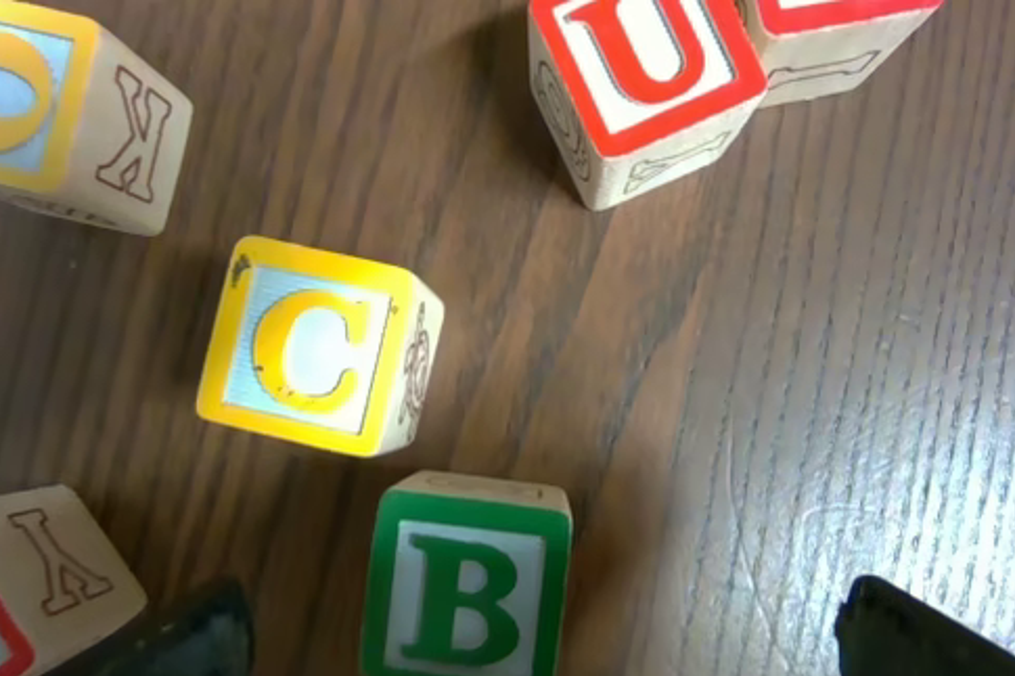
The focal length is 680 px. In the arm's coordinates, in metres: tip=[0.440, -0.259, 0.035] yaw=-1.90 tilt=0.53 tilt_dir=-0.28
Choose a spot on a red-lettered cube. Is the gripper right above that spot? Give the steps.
Red-lettered cube: pixel (1, 587)
Where the gripper would land: (534, 602)
Gap right in the picture ~ -0.084 m
Gap up in the picture ~ 0.000 m
Picture right, in the arm's axes = (cos(yaw), sin(yaw)) = (cos(-1.90), sin(-1.90)) = (-0.323, -0.946)
Picture up, in the arm's axes = (-sin(yaw), cos(yaw)) = (0.946, -0.323)
Move = gap right * picture right + gap up * picture up = -0.084 * (-0.323, -0.946) + 0.000 * (0.946, -0.323) = (0.027, 0.079) m
Target = tip + move = (0.440, -0.259) + (0.027, 0.079) = (0.467, -0.180) m
Distance to move = sqrt(0.027**2 + 0.079**2) = 0.083 m
Lined up (within 0.02 m)? 0.083 >= 0.02, so no
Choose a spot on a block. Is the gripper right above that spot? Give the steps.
Block: pixel (38, 114)
Where the gripper would land: (534, 602)
Gap right in the picture ~ -0.081 m
Gap up in the picture ~ 0.076 m
Picture right, in the arm's axes = (cos(yaw), sin(yaw)) = (cos(-1.90), sin(-1.90)) = (-0.323, -0.946)
Picture up, in the arm's axes = (-sin(yaw), cos(yaw)) = (0.946, -0.323)
Move = gap right * picture right + gap up * picture up = -0.081 * (-0.323, -0.946) + 0.076 * (0.946, -0.323) = (0.098, 0.052) m
Target = tip + move = (0.440, -0.259) + (0.098, 0.052) = (0.538, -0.207) m
Distance to move = sqrt(0.098**2 + 0.052**2) = 0.111 m
Lined up (within 0.02 m)? 0.111 >= 0.02, so no
